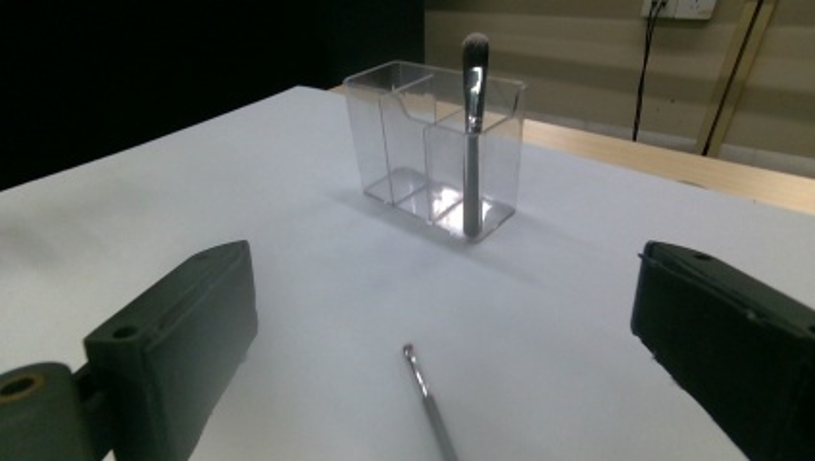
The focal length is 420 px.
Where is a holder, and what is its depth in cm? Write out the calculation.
Location: (402, 95)
Endpoints: (355, 143), (519, 157)
Size in the image = √((519 - 355)² + (157 - 143)²) = 165 px
True size ≈ 13.1 cm
Distance = focal length × true size / size in the image = 420 × 13.1 / 165 = 33.3 cm
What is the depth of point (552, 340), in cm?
22.9
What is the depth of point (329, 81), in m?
1.103
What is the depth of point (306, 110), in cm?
56.1
